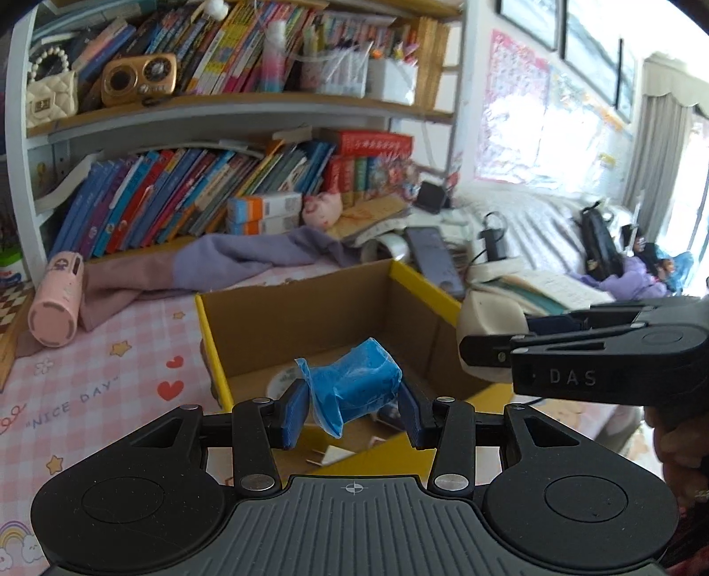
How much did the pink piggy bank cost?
Can't tell from the photo.

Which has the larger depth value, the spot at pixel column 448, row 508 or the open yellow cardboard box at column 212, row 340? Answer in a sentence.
As for the spot at pixel column 448, row 508 and the open yellow cardboard box at column 212, row 340, the farther away is the open yellow cardboard box at column 212, row 340.

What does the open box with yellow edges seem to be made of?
It seems to be made of cardboard.

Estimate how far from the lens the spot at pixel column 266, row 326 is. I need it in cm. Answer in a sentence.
Looking through the camera, the spot at pixel column 266, row 326 is about 36.1 cm away.

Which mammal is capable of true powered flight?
The bat is the mammal capable of true powered flight.

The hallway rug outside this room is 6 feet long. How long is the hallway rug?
The hallway rug is 6 feet long.

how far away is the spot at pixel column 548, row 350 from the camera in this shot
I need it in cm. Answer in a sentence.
In camera coordinates, the spot at pixel column 548, row 350 has a depth of 11.4 cm.

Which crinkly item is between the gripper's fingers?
A shiny blue wrapped item is between the gripper's fingers.

